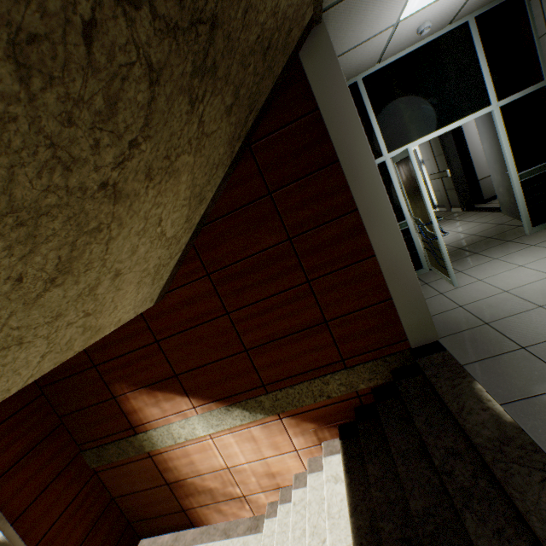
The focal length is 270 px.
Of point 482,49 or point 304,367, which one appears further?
point 482,49

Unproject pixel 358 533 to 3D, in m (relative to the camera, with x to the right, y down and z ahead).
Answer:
(0.69, 2.10, 2.20)

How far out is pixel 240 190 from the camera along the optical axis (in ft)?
9.22

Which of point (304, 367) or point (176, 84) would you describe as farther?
point (304, 367)

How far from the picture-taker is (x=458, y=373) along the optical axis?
2361 millimetres

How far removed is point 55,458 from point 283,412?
313 centimetres

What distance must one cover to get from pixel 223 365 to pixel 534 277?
150 inches

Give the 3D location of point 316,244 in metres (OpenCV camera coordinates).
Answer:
(0.46, -0.30, 2.84)

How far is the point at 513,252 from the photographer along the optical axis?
397cm

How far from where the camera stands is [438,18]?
346 centimetres

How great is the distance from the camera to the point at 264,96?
2.33 metres

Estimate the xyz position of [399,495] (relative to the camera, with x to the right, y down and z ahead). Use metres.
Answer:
(1.01, 1.76, 2.17)

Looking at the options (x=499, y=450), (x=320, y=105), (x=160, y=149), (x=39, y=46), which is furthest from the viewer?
(x=320, y=105)

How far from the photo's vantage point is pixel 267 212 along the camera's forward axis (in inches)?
111

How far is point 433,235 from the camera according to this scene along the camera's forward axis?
12.4ft

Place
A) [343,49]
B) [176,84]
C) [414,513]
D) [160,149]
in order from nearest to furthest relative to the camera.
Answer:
1. [176,84]
2. [160,149]
3. [414,513]
4. [343,49]

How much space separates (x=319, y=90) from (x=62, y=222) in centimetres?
236

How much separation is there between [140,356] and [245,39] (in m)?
3.40

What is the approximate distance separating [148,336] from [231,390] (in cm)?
122

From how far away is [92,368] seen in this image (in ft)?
11.8

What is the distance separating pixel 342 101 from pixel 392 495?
11.0ft

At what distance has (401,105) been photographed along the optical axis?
4148 millimetres

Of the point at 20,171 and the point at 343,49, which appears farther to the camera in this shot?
the point at 343,49
